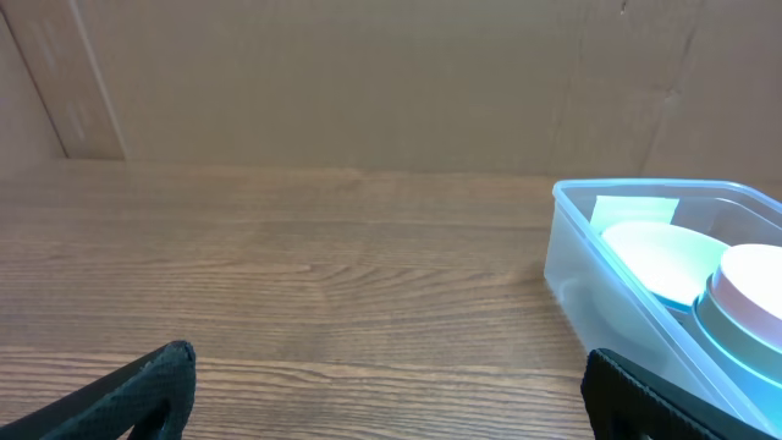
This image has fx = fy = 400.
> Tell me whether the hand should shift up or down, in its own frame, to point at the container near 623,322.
down
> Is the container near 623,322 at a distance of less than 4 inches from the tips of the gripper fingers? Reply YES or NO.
NO
